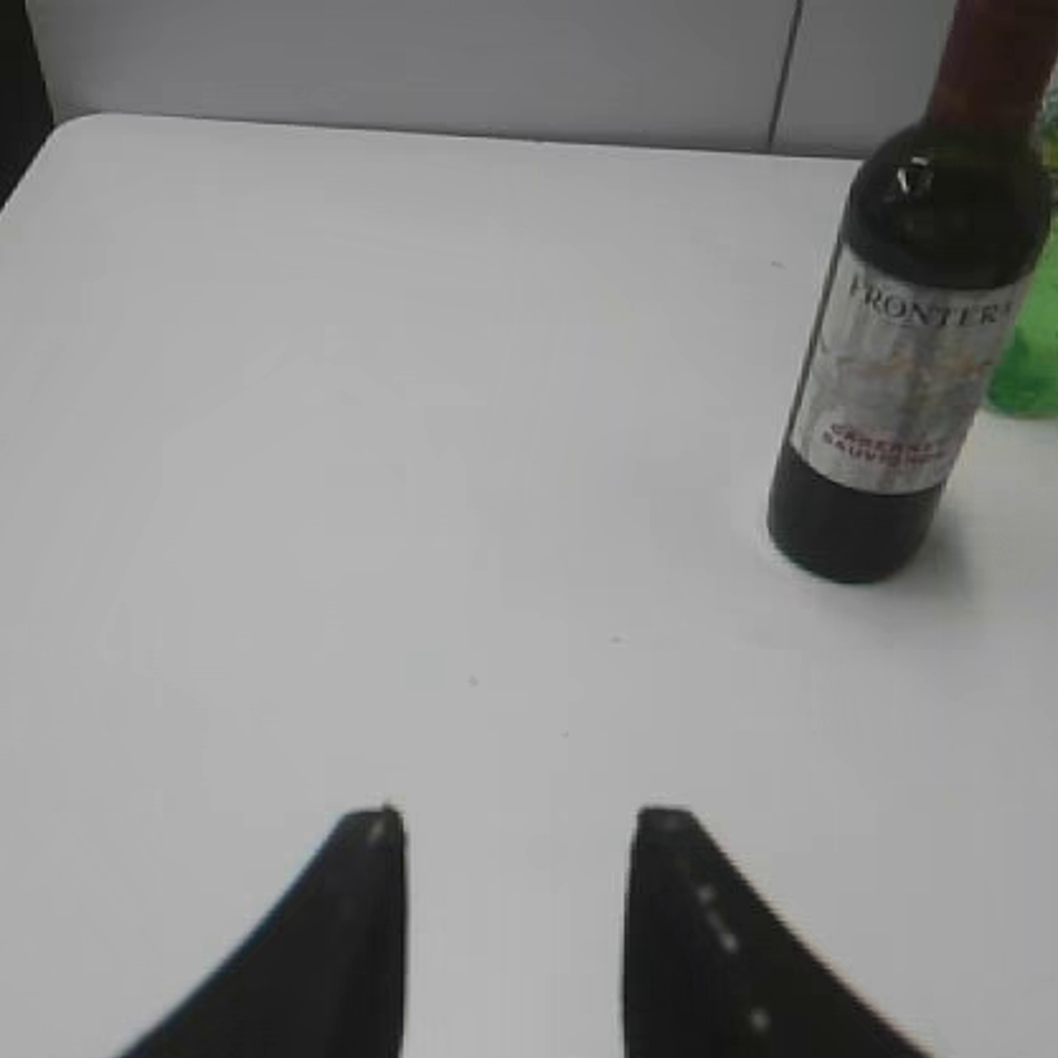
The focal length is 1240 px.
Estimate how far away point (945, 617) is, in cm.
44.9
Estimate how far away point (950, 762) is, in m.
0.406
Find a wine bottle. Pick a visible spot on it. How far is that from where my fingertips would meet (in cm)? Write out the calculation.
Where the fingertips would meet: pixel (517, 907), depth ≈ 12.0 cm
Wine bottle: pixel (947, 216), depth ≈ 35.0 cm
Forward = object depth - fingertip depth = 35.0 - 12.0 = 23.0 cm
Right of the fingertips ≈ 12.4 cm
Down from the fingertips ≈ -13.1 cm
Total distance = √(forward² + right² + down²) = √(23.0² + 12.4² + (-13.1)²) = 29.2 cm
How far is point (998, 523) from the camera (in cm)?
48.5
